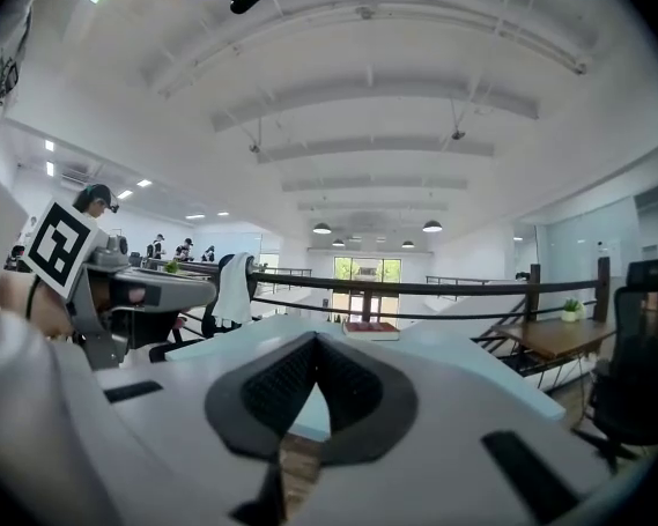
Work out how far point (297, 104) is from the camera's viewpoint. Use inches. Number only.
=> 79.9
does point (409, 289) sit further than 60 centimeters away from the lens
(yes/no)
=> yes
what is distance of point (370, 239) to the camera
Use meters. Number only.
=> 6.628
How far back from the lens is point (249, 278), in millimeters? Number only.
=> 1126
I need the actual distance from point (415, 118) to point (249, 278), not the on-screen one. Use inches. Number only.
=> 142.7
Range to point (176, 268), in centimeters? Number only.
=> 139.8
